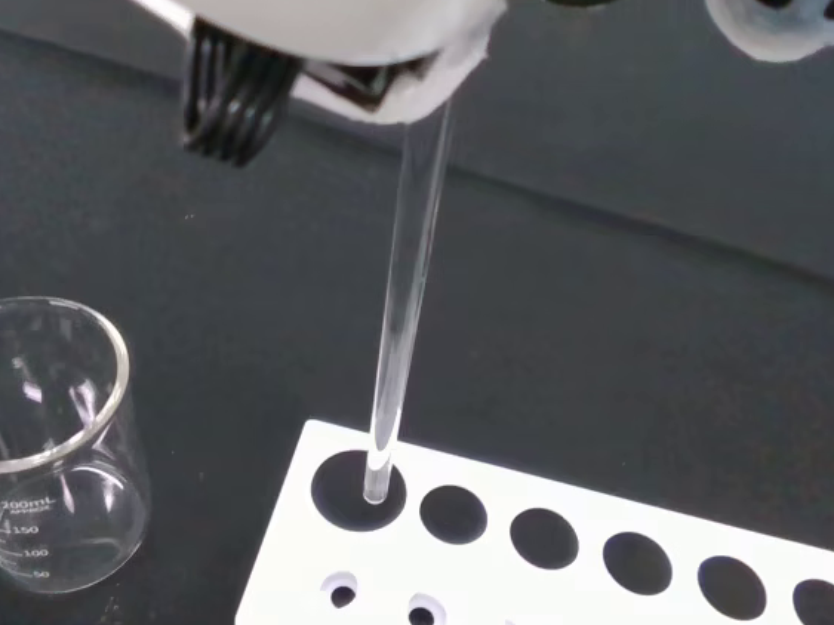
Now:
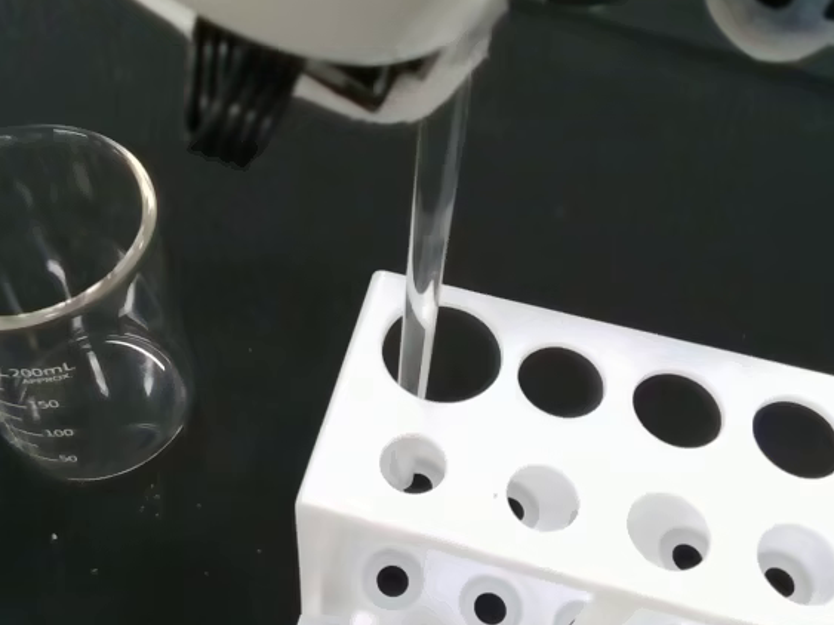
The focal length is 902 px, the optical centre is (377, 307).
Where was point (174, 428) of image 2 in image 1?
[133, 545]
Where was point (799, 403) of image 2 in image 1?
[639, 531]
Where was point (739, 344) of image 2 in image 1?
[621, 469]
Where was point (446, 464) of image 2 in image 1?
[357, 584]
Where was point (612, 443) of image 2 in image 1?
[490, 565]
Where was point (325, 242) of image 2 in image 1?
[270, 376]
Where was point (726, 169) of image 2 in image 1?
[614, 314]
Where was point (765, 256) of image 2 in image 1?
[644, 392]
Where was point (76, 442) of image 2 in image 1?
[49, 559]
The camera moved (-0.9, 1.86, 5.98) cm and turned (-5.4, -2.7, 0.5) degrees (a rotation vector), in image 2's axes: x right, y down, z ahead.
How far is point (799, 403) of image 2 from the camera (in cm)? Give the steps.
Match in image 1: (639, 531)
Lens distortion: small
Corrected for the turn = (639, 531) rotated by (5.4, 2.7, -0.5) degrees = (682, 443)
Parallax in x = 682 - 799 = -117 px
Pixels from centre = 682 - 377 = 305 px
Depth = (focal length * move right - pixels from centre * move ahead) / parallax = (902 * (-0.9) - 305 * 5.98) / (-117) = (-811.8 - 1823.9) / (-117) = -2635.7 / (-117) = 22.5 cm
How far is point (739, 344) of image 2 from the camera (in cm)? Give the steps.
Match in image 1: (621, 469)
Lens distortion: small
Corrected for the turn = (621, 469) rotated by (5.4, 2.7, -0.5) degrees = (665, 382)
Parallax in x = 665 - 739 = -74 px
Pixels from centre = 665 - 377 = 288 px
Depth = (focal length * move right - pixels from centre * move ahead) / parallax = (902 * (-0.9) - 288 * 5.98) / (-74) = (-811.8 - 1722.24) / (-74) = -2534.04 / (-74) = 34.2 cm
